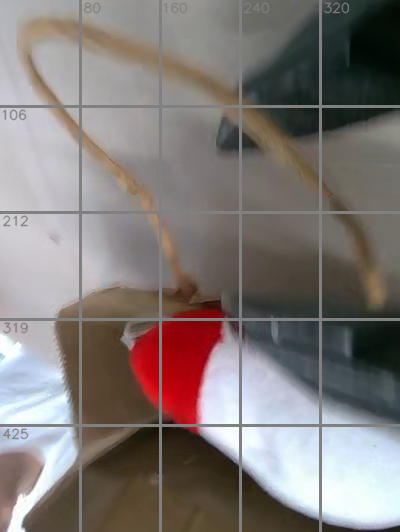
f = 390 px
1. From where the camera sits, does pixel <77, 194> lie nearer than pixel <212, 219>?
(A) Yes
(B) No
B
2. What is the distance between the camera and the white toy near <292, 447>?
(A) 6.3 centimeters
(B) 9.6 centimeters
B
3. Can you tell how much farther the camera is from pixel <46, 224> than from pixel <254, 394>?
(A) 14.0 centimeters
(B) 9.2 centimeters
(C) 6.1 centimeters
A
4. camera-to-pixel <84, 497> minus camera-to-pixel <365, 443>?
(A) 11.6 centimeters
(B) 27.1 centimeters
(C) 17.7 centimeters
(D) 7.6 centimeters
D
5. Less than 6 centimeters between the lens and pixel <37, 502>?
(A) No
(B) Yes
A
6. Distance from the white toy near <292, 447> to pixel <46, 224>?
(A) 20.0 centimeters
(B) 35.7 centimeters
A
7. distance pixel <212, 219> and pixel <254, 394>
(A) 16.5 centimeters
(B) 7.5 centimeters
B
